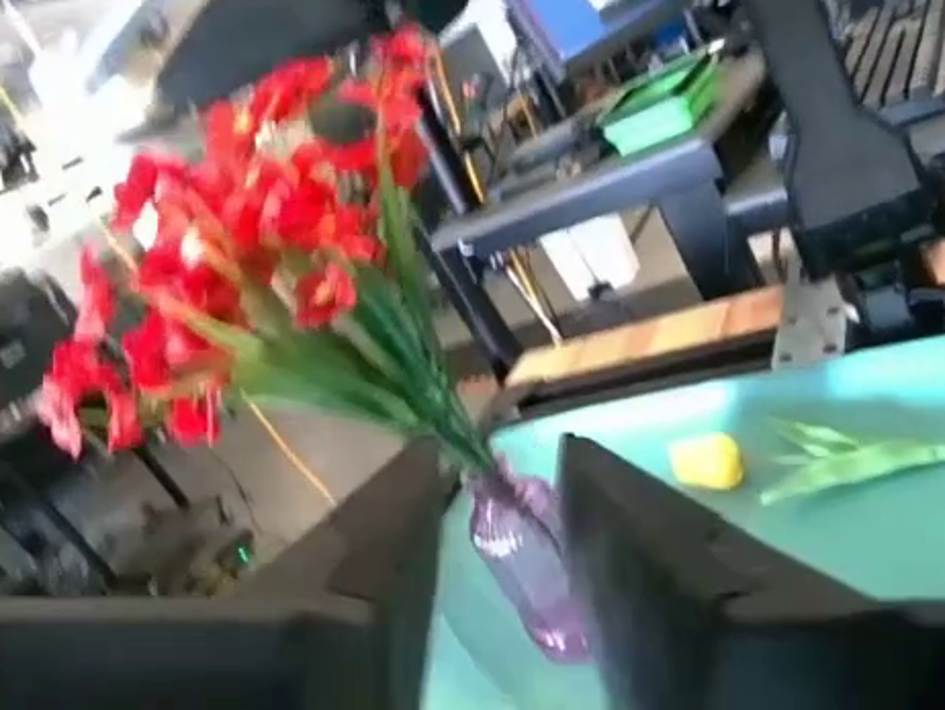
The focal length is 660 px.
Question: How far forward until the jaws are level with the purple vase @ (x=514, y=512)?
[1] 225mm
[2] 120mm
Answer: [1] 225mm

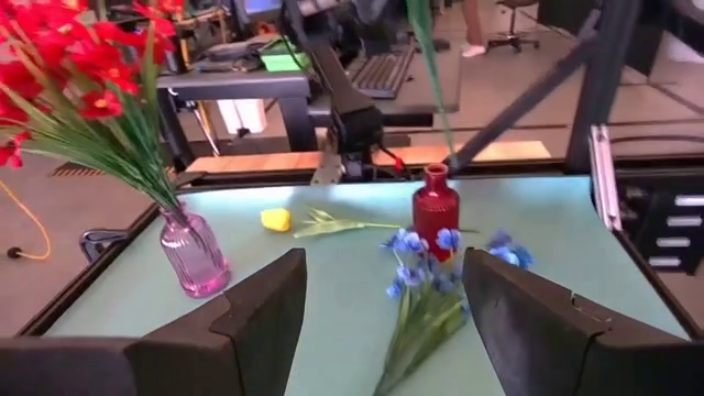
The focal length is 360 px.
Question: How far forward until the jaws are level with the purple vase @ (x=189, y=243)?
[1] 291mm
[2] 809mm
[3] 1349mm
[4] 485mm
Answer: [1] 291mm

